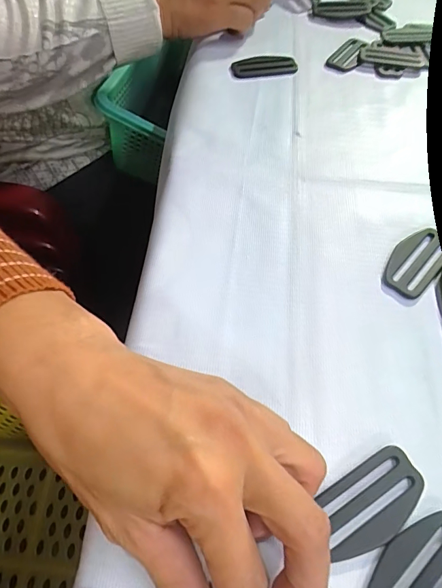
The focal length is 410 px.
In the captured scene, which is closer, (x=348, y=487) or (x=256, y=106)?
(x=348, y=487)

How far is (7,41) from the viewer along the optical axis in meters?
0.314

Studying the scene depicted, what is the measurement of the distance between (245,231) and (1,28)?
0.833ft

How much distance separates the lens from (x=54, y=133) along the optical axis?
1.598 ft

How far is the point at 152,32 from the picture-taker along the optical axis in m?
0.378

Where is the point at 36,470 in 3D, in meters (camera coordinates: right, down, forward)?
(-0.146, 0.140, 0.323)

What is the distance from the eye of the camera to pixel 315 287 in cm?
24.9

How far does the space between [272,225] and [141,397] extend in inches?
6.47

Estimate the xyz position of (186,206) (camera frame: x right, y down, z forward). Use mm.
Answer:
(-23, -60, 279)

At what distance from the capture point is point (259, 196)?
288mm

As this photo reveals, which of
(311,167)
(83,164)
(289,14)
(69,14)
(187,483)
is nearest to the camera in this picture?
(187,483)

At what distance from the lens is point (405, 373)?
0.218 metres

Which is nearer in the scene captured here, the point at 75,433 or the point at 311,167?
the point at 75,433

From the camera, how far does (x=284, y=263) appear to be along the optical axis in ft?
0.846

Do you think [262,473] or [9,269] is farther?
[9,269]

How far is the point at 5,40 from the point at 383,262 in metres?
0.323

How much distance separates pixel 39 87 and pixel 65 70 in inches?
1.09

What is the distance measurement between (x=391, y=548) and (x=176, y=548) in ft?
0.301

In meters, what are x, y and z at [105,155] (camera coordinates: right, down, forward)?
(-0.146, -0.175, 0.518)

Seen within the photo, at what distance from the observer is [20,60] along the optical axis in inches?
12.88

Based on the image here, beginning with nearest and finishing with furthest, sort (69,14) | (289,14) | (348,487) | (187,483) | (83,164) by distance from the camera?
(187,483) < (348,487) < (69,14) < (289,14) < (83,164)

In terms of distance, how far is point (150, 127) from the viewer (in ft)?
1.430

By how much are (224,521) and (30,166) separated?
498 millimetres
